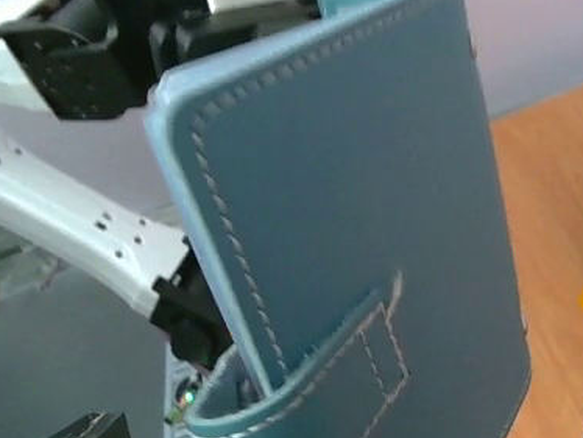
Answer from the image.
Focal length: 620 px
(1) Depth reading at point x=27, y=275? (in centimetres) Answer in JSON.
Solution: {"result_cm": 83.0}
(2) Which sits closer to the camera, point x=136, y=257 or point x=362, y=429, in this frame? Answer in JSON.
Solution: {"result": "point x=362, y=429"}
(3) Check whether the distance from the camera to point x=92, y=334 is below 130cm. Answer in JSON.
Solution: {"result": true}
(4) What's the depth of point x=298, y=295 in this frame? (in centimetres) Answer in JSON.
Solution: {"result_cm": 10.7}
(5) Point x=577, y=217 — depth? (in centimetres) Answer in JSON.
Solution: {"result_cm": 58.0}
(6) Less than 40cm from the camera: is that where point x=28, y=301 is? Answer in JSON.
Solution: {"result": false}
